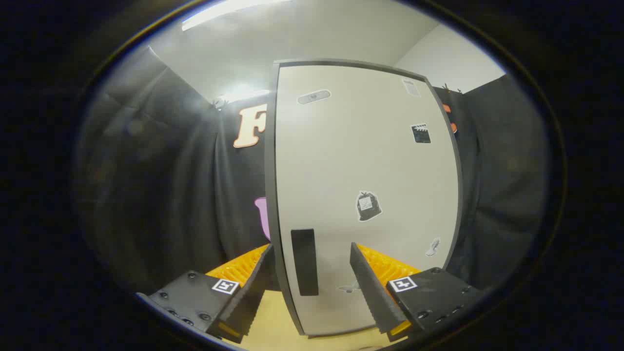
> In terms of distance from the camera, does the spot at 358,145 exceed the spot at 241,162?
No
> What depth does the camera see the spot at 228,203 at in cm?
73.3
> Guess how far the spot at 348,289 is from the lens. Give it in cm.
17.6
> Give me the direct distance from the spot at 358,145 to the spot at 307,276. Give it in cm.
21.3
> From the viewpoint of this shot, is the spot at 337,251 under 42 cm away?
Yes
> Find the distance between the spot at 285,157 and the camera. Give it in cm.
19.8
